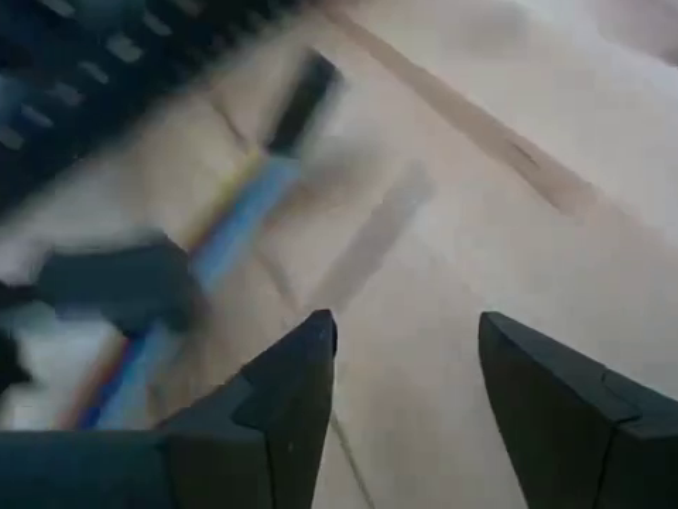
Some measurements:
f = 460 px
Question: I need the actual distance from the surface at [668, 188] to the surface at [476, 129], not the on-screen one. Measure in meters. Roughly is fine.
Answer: 0.06 m

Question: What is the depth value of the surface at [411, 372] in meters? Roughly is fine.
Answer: 0.11 m

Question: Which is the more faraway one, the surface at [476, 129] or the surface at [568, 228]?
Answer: the surface at [476, 129]

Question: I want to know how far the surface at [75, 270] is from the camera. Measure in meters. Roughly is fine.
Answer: 0.12 m

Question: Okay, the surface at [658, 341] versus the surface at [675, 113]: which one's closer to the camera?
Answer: the surface at [658, 341]

